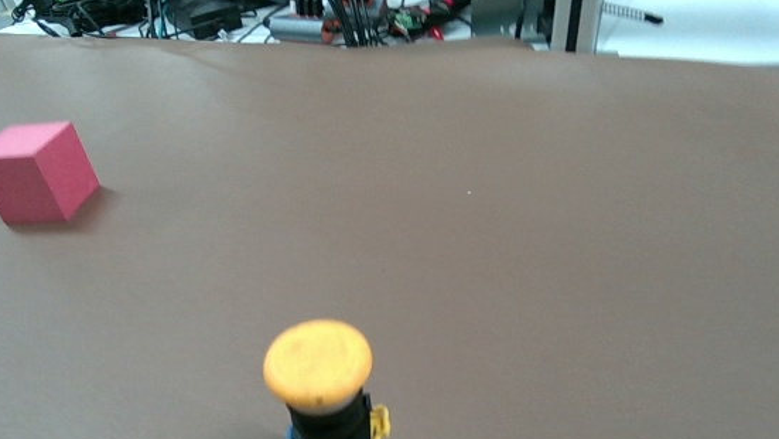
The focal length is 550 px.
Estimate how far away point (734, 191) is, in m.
0.357
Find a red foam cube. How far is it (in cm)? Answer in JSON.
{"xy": [36, 174], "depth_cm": 41.2}
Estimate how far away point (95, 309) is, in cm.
34.9
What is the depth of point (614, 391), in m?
0.252
